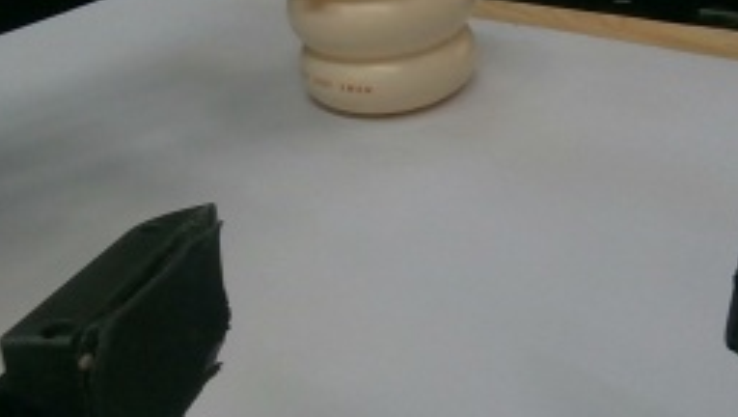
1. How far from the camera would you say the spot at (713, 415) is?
170 mm
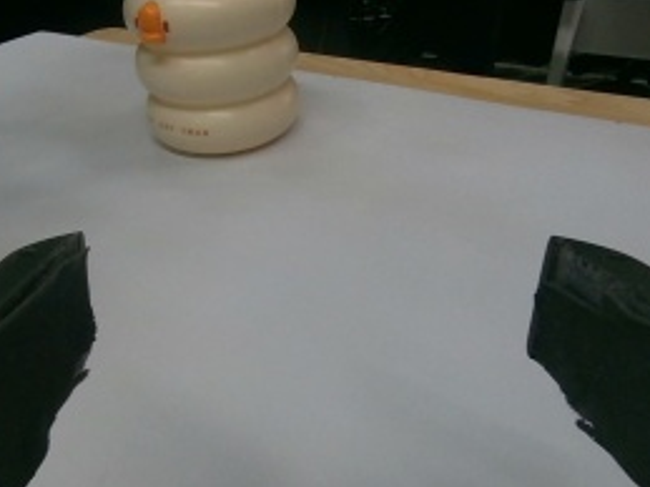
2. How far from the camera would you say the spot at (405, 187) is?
304 mm
